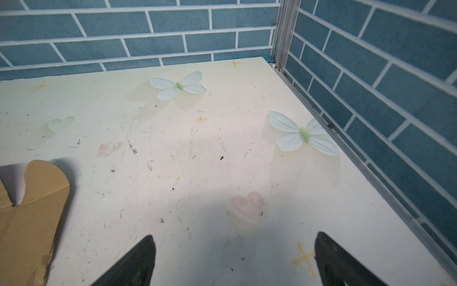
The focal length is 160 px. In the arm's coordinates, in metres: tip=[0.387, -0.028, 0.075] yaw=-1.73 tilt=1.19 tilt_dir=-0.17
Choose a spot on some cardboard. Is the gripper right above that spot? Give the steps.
Cardboard: pixel (50, 192)
Spot straight below the gripper: (229, 262)
Gap right in the image ≈ -0.196 m
Gap up in the image ≈ 0.061 m
Image right, in the arm's axes = (cos(yaw), sin(yaw)) = (cos(-1.73), sin(-1.73)) = (-0.159, -0.987)
Image up, in the arm's axes = (-sin(yaw), cos(yaw)) = (0.987, -0.159)
Move = gap right × image right + gap up × image up = -0.196 × (-0.159, -0.987) + 0.061 × (0.987, -0.159) = (0.091, 0.184) m
New position = tip + move = (0.387, -0.028) + (0.091, 0.184) = (0.478, 0.156) m
Length of the move = √(0.091² + 0.184²) = 0.205 m
Lined up (within 0.02 m)? 0.205 ≥ 0.02, so no
